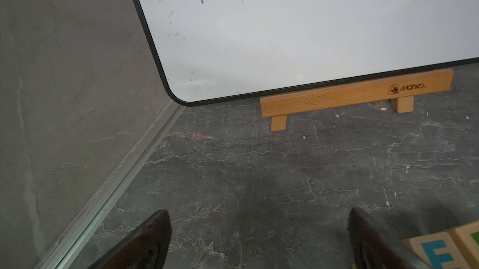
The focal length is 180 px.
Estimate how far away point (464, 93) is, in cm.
23.4
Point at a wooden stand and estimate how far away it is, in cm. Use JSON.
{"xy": [399, 88], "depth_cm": 18.5}
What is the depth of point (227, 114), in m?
0.264
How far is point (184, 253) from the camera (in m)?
0.172
